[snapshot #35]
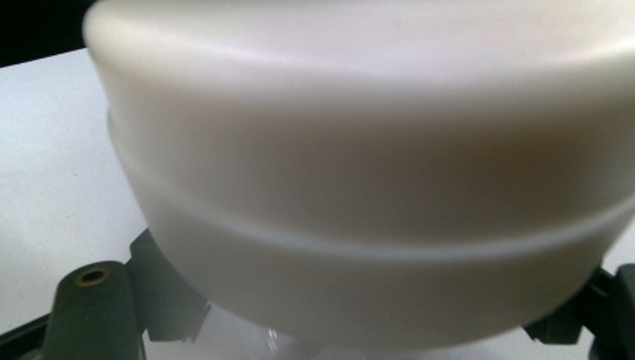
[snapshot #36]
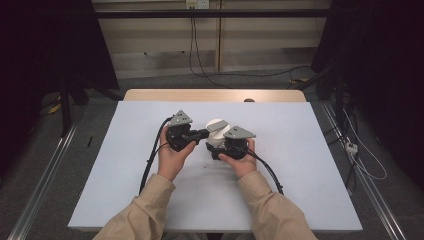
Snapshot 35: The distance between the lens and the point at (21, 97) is 0.272 m.
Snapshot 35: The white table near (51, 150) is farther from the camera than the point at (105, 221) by 0.045 m.
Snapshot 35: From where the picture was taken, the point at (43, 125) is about 0.241 m away.
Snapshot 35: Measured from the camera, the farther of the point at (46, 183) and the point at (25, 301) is the point at (46, 183).
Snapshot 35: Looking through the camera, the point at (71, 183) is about 0.192 m away.
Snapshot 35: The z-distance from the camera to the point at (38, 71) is 0.316 m.
